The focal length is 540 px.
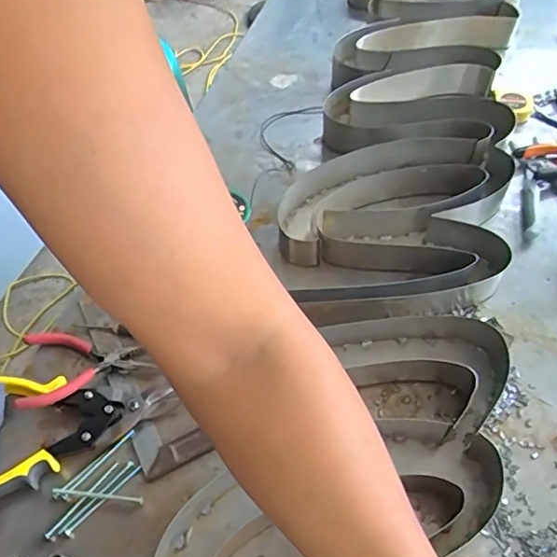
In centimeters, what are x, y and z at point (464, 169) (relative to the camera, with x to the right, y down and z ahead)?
(25.0, -14.6, 73.1)

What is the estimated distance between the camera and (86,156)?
0.214m

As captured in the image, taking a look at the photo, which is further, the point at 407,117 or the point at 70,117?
the point at 407,117

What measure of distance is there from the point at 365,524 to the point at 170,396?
33.3cm

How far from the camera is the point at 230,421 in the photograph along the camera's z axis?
29.4cm

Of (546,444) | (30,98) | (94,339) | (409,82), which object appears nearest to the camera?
(30,98)

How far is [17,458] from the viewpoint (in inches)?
22.13

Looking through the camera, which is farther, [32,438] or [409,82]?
[409,82]

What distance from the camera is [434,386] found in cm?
58.0

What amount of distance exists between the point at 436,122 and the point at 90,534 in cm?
69.7

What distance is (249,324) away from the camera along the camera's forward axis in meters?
0.284

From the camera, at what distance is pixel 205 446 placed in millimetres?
548

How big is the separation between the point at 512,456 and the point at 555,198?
0.395 metres

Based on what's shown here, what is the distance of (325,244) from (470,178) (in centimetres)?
23.4

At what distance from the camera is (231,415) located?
292 mm

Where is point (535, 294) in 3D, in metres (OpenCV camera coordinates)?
(0.316, 0.020, 0.657)

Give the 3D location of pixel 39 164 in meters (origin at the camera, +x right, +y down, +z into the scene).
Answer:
(-0.090, -0.043, 0.212)

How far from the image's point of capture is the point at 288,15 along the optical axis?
1.066 meters

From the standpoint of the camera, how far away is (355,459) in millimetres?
292

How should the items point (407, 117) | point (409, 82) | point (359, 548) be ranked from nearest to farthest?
point (359, 548) < point (407, 117) < point (409, 82)

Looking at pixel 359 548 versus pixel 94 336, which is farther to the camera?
pixel 94 336

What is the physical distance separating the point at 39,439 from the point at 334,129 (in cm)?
56.8

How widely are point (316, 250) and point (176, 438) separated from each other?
0.900ft
